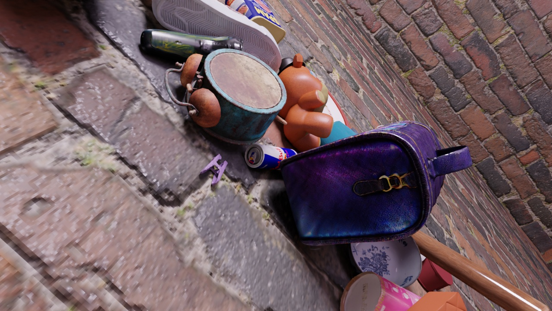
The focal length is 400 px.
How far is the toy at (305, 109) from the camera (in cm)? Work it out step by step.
Endpoints: (295, 54), (311, 149)
Actual size ≈ 16.3 cm
Apparent size = √((311 − 295)² + (149 − 54)²) = 96 px
Depth = focal length × actual size / apparent size = 400 × 16.3 / 96 = 67.9 cm
